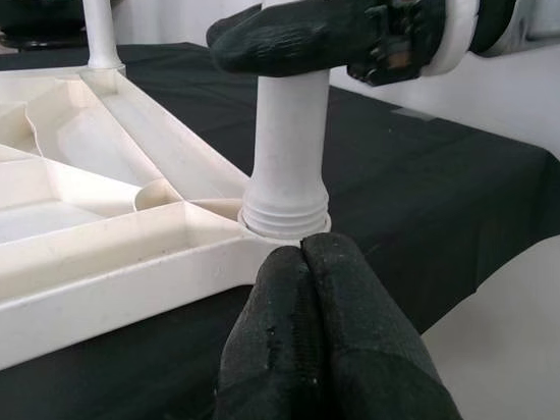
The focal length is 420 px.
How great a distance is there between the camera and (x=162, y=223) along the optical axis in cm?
25.0

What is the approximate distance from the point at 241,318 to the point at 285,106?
151mm

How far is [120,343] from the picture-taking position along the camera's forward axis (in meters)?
0.217

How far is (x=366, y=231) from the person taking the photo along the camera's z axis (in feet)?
1.094

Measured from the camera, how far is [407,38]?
0.603 feet

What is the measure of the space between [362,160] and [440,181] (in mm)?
84

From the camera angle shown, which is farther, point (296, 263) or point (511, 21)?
point (511, 21)

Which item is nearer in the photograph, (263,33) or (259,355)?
(259,355)

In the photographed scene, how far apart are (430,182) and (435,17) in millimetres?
258

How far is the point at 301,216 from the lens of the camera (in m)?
0.237

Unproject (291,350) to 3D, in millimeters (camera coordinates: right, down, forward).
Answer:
(2, 21, 63)

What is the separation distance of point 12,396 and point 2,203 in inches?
6.61

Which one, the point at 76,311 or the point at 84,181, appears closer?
the point at 76,311

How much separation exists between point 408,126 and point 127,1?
3.166 feet

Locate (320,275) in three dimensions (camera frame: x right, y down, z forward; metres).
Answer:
(0.008, 0.012, 0.078)

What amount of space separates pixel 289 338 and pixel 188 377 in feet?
0.552

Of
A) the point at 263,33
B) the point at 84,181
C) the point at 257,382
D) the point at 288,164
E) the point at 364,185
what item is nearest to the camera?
the point at 257,382

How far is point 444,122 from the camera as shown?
0.582 meters

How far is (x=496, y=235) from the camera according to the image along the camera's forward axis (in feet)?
1.432

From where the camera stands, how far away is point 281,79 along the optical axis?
0.654 feet

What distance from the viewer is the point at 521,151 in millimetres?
499

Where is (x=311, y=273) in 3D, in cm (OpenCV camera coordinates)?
(0.6, 1.2, 8.1)

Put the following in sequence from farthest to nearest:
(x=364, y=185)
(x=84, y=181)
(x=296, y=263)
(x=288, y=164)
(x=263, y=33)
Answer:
(x=364, y=185) > (x=84, y=181) > (x=288, y=164) > (x=263, y=33) > (x=296, y=263)
